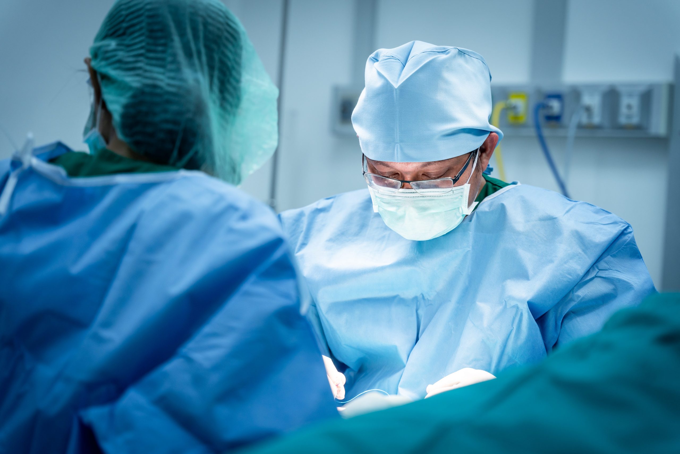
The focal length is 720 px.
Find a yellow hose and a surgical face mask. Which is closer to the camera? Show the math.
Yellow hose: at (498, 147), depth ≈ 166.8 cm
Surgical face mask: at (423, 210), depth ≈ 110.2 cm
Depths: 110.2 < 166.8
Closer to the camera: surgical face mask
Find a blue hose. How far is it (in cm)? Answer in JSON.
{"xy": [546, 149], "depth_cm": 163.0}
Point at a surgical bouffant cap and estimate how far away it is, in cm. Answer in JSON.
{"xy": [424, 103], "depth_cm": 106.4}
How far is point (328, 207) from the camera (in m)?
1.24
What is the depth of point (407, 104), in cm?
106.7
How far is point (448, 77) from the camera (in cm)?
106.4
